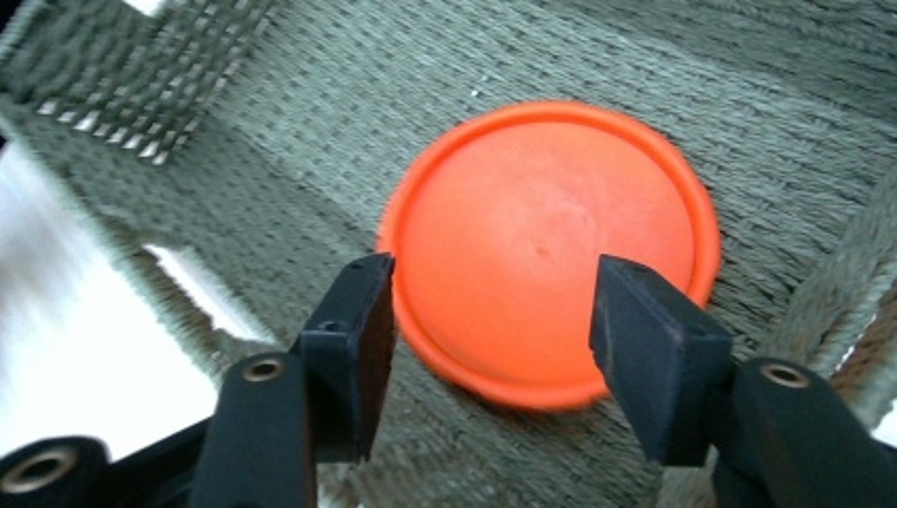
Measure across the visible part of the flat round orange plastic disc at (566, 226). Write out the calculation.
Real size ≈ 15.1 cm
Opposite edges: (420, 357), (666, 137)
Size in pixels = √((666 − 420)² + (357 − 137)²) = 330 px
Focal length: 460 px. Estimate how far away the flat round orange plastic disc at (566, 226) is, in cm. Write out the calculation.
Depth = focal length × real size / size in pixels = 460 × 15.1 / 330 = 21.0 cm
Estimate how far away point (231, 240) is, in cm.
29.7
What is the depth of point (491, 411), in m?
0.221
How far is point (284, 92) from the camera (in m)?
0.323
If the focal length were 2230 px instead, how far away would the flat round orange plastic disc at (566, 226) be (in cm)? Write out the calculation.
Depth = focal length × real size / size in pixels = 2230 × 15.1 / 330 = 102.0 cm
